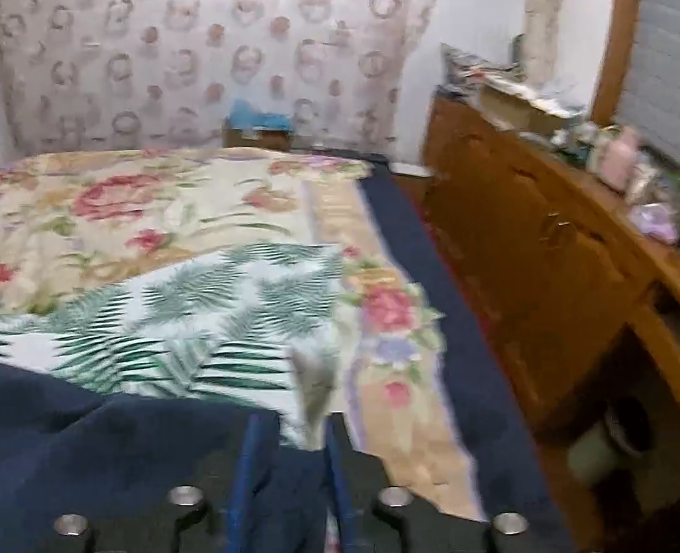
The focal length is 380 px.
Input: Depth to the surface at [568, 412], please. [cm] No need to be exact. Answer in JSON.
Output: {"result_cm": 100}
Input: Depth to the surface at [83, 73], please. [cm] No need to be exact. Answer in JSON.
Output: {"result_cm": 137}
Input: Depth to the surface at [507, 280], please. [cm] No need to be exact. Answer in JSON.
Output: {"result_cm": 127}
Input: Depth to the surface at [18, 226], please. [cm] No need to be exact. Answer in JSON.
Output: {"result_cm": 73}
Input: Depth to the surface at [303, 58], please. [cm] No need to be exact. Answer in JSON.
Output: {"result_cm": 159}
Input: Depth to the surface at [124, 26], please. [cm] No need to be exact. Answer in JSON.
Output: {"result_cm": 130}
